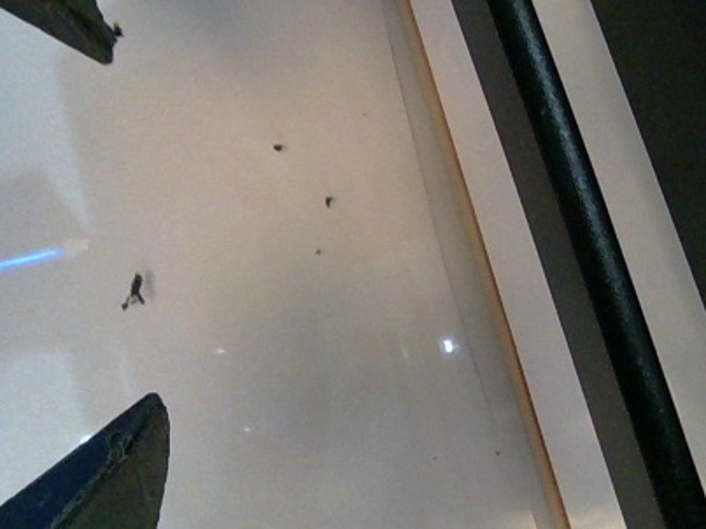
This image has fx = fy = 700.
how far away is the surface at (x=466, y=151) from the surface at (x=698, y=352)
Give it in centimeters. 14.5 centimetres.
how far away is the surface at (x=13, y=307) from the surface at (x=91, y=4)
Give it in centimeters. 15.2 centimetres.
how far away is the surface at (x=398, y=452) from the surface at (x=316, y=186)
Give it in centimeters. 10.4 centimetres.
Checking: how far is the surface at (x=466, y=151) from my camera right now? Give it in centimeters. 24.6 centimetres.
What distance separates the surface at (x=398, y=452) from the camera? Give it in centimeters. 25.2 centimetres.
Determine whether the surface at (x=132, y=303) or the surface at (x=698, y=352) is closer to the camera. The surface at (x=698, y=352).
Which object lies further away from the lens, the surface at (x=13, y=307) or the surface at (x=91, y=4)? The surface at (x=13, y=307).
